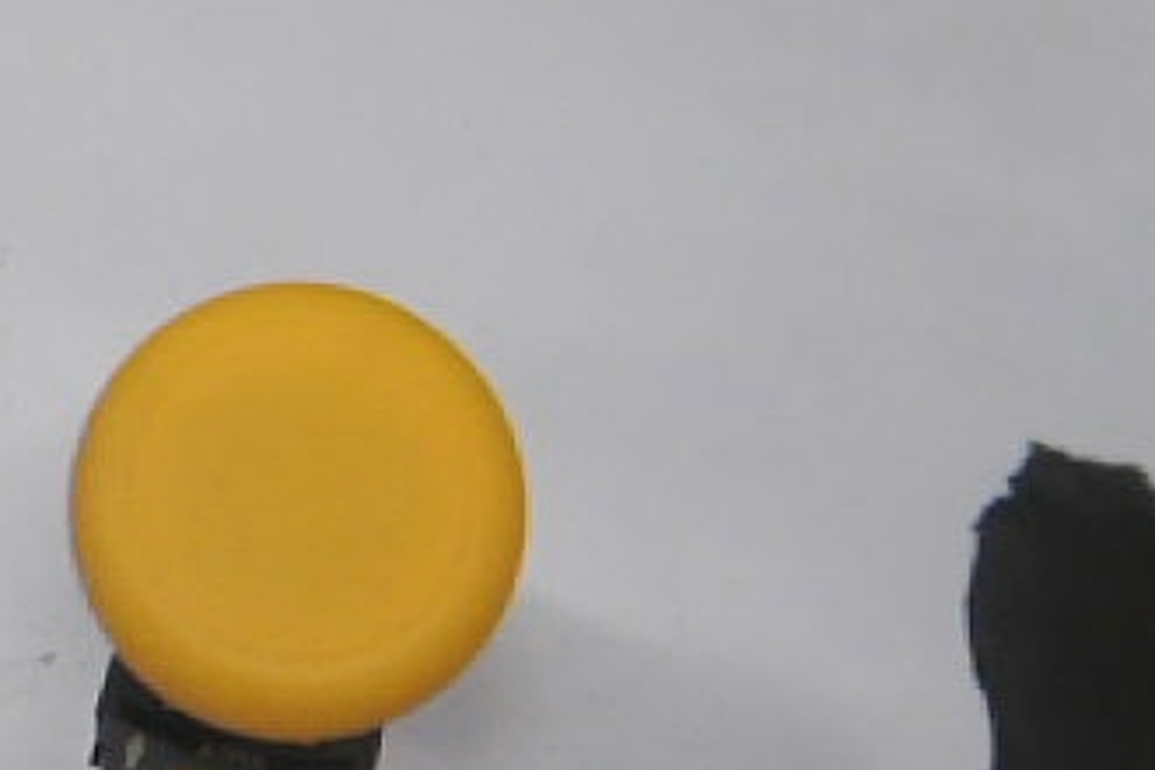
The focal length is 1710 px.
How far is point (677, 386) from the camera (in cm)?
23.2
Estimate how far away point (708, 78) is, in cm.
25.5
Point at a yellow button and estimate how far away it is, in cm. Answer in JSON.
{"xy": [302, 470], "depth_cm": 14.3}
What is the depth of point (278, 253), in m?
0.234
